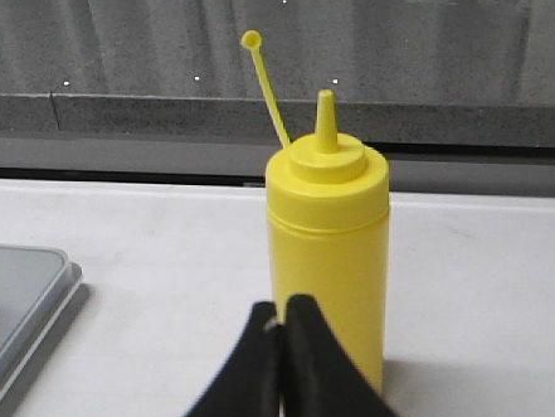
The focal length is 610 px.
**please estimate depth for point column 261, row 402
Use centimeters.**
Maybe 8.2 centimeters.

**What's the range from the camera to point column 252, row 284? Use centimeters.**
Maybe 47.3 centimeters.

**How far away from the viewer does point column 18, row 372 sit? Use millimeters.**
I'd say 395 millimeters.

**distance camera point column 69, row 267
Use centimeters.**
45.7 centimeters or so.

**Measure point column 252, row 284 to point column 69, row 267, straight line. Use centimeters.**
I'd say 13.4 centimeters.

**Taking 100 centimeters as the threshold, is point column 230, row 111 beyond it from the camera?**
No.

